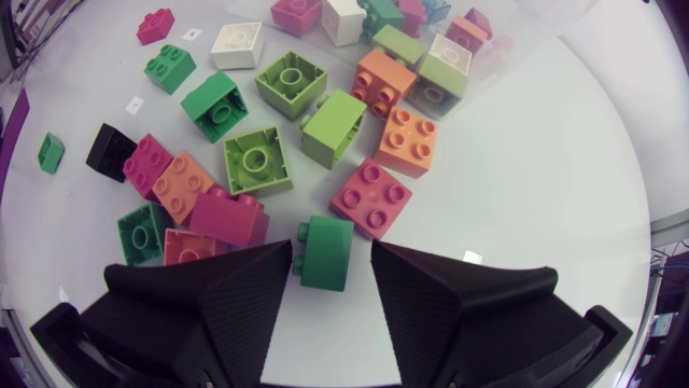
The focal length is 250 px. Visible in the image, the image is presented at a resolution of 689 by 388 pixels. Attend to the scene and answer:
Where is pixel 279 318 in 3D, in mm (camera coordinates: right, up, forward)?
(-31, -76, 119)

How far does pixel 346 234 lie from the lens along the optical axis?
0.342 ft

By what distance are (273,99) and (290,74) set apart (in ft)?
0.062

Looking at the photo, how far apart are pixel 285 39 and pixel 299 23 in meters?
0.025

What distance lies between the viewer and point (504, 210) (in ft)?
0.480

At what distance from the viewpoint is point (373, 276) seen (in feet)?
0.425

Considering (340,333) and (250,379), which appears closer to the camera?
(250,379)

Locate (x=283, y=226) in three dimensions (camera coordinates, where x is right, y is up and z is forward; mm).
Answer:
(-29, -25, 133)

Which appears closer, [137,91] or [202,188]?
[202,188]

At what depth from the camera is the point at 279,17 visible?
154 mm

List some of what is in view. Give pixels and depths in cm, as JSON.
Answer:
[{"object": "dark green brick", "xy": [326, 251], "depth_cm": 10.2}]

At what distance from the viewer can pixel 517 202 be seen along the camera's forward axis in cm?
14.9

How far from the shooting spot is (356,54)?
150 millimetres

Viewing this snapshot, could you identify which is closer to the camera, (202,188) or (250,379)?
(250,379)

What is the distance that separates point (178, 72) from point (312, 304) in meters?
0.185

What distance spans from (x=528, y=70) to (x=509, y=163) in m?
0.147

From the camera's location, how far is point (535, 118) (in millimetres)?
175

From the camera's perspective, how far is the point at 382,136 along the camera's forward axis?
13.2 centimetres
